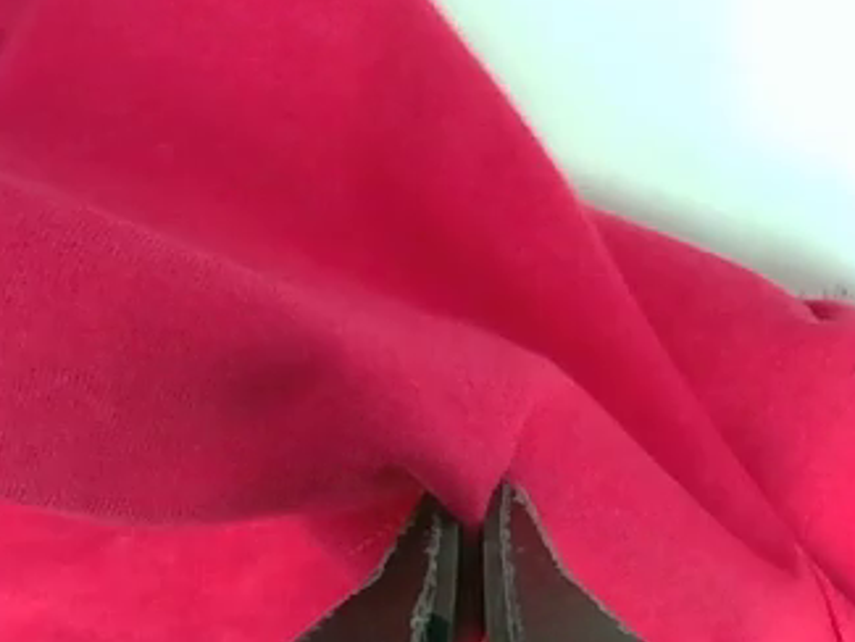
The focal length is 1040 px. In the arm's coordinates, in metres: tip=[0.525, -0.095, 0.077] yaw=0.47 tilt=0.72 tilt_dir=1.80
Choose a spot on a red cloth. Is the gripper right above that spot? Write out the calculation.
Red cloth: at (96, 240)
Spot straight below the gripper: (471, 511)
Gap right in the picture: about -0.052 m
Gap up in the picture: about 0.039 m
Picture right, in the arm's axes = (cos(yaw), sin(yaw)) = (cos(0.47), sin(0.47)) = (0.892, 0.453)
Picture up, in the arm's axes = (-sin(yaw), cos(yaw)) = (-0.453, 0.892)
Move = gap right * picture right + gap up * picture up = -0.052 * (0.892, 0.453) + 0.039 * (-0.453, 0.892) = (-0.064, 0.011) m
New position = tip + move = (0.525, -0.095) + (-0.064, 0.011) = (0.461, -0.084) m
Length of the move = sqrt((-0.064)^2 + 0.011^2) = 0.065 m
Lined up (within 0.02 m)? 0.065 >= 0.02, so no
